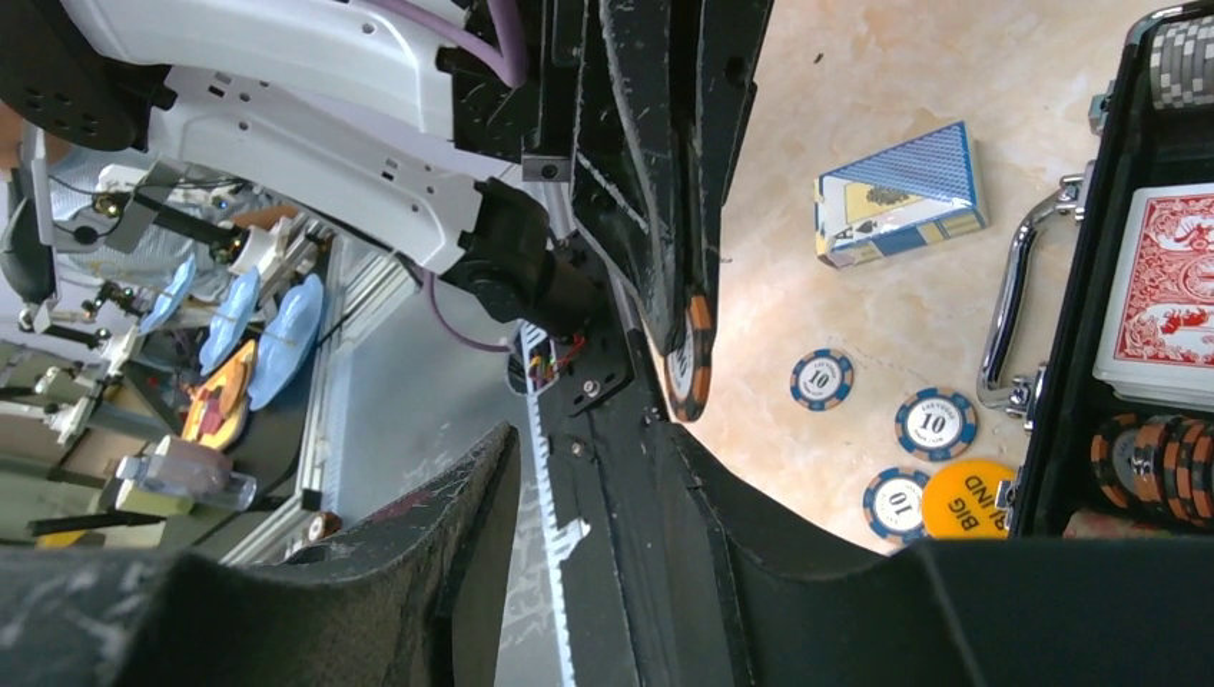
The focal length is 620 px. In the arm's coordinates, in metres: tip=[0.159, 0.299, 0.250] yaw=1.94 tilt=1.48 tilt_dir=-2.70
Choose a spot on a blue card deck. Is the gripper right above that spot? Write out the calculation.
Blue card deck: at (898, 195)
Going straight down, the gripper lands at: (914, 594)
Offset right in the image ≈ 0.059 m, after correcting for the viewing angle (in raw pixels, the point is left of the landing spot)
Offset up in the image ≈ 0.212 m
Image right, in the arm's axes = (cos(yaw), sin(yaw)) = (cos(1.94), sin(1.94)) = (-0.361, 0.933)
Image up, in the arm's axes = (-sin(yaw), cos(yaw)) = (-0.933, -0.361)
Move = offset right × image right + offset up × image up = 0.059 × (-0.361, 0.933) + 0.212 × (-0.933, -0.361) = (-0.219, -0.021) m
New position = tip + move = (0.159, 0.299) + (-0.219, -0.021) = (-0.060, 0.278) m
Length of the move = √((-0.219)² + (-0.021)²) = 0.220 m
Lined up (within 0.02 m)? 0.220 ≥ 0.02, so no
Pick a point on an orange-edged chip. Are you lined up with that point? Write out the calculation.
Orange-edged chip: at (692, 367)
Going straight down, the gripper lands at: (914, 594)
Offset right in the image ≈ 0.018 m, after correcting for the viewing angle (in raw pixels, the point is left of the landing spot)
Offset up in the image ≈ 0.021 m
Image right, in the arm's axes = (cos(yaw), sin(yaw)) = (cos(1.94), sin(1.94)) = (-0.361, 0.933)
Image up, in the arm's axes = (-sin(yaw), cos(yaw)) = (-0.933, -0.361)
Move = offset right × image right + offset up × image up = 0.018 × (-0.361, 0.933) + 0.021 × (-0.933, -0.361) = (-0.026, 0.009) m
New position = tip + move = (0.159, 0.299) + (-0.026, 0.009) = (0.133, 0.308) m
Length of the move = √((-0.026)² + 0.009²) = 0.028 m
Lined up (within 0.02 m)? 0.028 ≥ 0.02, so no
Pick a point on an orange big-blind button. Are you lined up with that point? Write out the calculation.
Orange big-blind button: at (971, 497)
Going straight down, the gripper lands at: (914, 594)
Offset right in the image ≈ 0.040 m
Offset up in the image ≈ 0.037 m
Image right, in the arm's axes = (cos(yaw), sin(yaw)) = (cos(1.94), sin(1.94)) = (-0.361, 0.933)
Image up, in the arm's axes = (-sin(yaw), cos(yaw)) = (-0.933, -0.361)
Move = offset right × image right + offset up × image up = 0.040 × (-0.361, 0.933) + 0.037 × (-0.933, -0.361) = (-0.049, 0.024) m
New position = tip + move = (0.159, 0.299) + (-0.049, 0.024) = (0.110, 0.323) m
Length of the move = √((-0.049)² + 0.024²) = 0.055 m
Lined up (within 0.02 m)? 0.055 ≥ 0.02, so no
